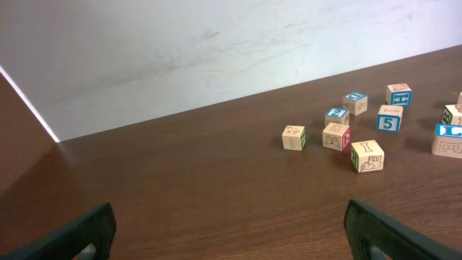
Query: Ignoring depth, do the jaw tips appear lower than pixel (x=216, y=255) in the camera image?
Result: no
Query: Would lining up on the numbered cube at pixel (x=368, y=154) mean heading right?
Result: yes
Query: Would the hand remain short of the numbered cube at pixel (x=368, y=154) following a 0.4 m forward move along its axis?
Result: no
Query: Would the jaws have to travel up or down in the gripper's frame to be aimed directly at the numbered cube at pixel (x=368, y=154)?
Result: down
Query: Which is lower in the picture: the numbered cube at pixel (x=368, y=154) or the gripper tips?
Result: the gripper tips
